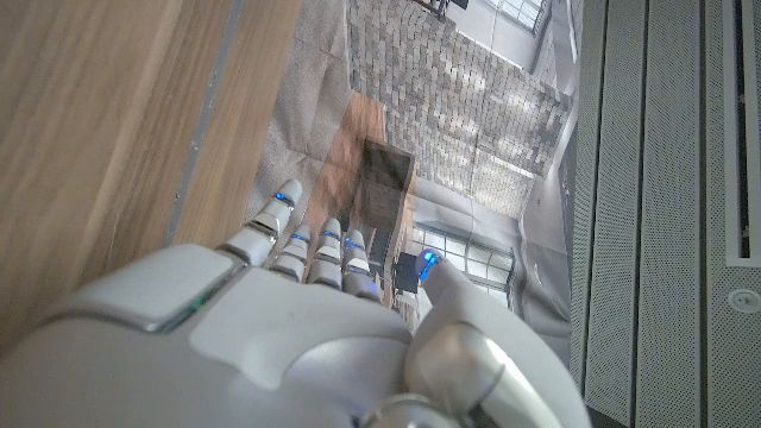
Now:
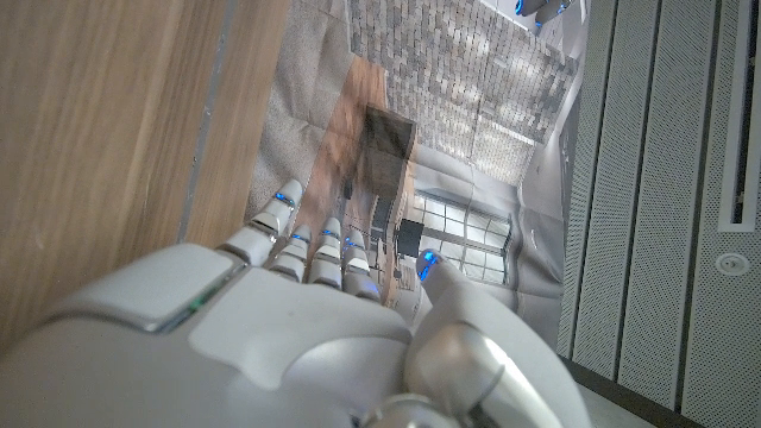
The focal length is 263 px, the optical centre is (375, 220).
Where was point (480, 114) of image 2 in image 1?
[478, 148]
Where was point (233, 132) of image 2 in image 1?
[225, 166]
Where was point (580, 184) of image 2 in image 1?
[581, 216]
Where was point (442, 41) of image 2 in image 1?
[440, 78]
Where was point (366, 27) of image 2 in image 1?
[365, 66]
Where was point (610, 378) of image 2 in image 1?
[626, 425]
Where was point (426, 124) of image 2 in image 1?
[424, 157]
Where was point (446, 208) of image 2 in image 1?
[446, 241]
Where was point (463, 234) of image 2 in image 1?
[464, 269]
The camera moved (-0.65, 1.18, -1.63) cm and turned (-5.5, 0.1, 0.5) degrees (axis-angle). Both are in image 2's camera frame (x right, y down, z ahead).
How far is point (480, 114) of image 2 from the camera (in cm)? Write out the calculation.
Same point in image 1: (478, 148)
Lens distortion: small, but non-square pixels can throw off triangulation
Depth ~ 67.5 cm
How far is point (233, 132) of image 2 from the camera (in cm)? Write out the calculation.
Same point in image 1: (225, 166)
Lens distortion: small
Corrected for the turn = (225, 166) rotated by (5.5, -0.1, -0.5) degrees = (220, 140)
Parallax in x = 220 - 233 = -13 px
Pixels from centre = 220 - 375 = -155 px
Depth = (focal length * move right - pixels from centre * move ahead) / parallax = (263 * (-0.65) - (-155) * (-1.63)) / (-13) = (-170.95 - 252.65) / (-13) = -423.6 / (-13) = 32.6 cm
